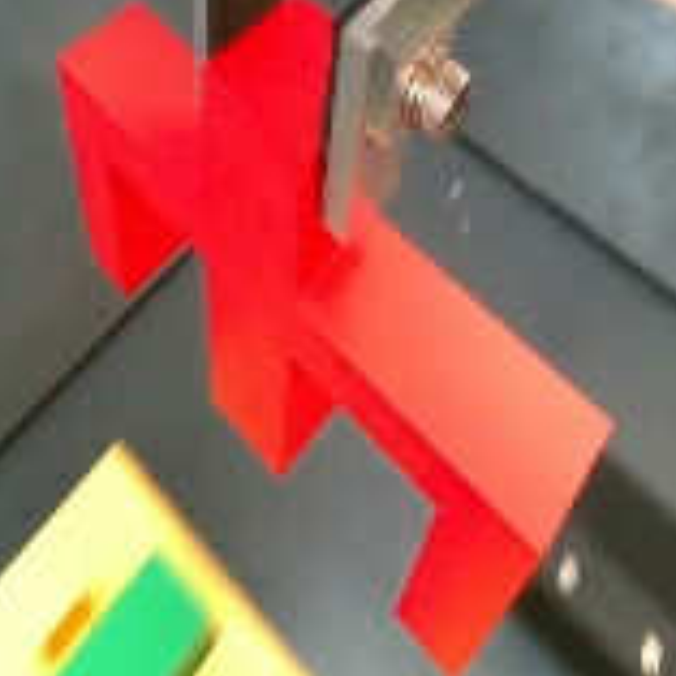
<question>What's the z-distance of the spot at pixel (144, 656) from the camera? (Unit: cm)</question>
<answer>Approximately 30.0 cm.</answer>
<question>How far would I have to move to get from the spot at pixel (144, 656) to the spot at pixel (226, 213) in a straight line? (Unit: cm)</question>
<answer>About 19.6 cm, straight-line.</answer>
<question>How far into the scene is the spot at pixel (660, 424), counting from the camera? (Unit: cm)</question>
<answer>Looks like 48.7 cm.</answer>
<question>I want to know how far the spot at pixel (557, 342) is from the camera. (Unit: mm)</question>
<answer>The camera is 506 mm from the spot at pixel (557, 342).</answer>
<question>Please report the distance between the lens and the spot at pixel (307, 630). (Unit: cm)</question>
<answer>Around 39.6 cm.</answer>
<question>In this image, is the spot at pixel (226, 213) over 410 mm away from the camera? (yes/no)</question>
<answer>No.</answer>
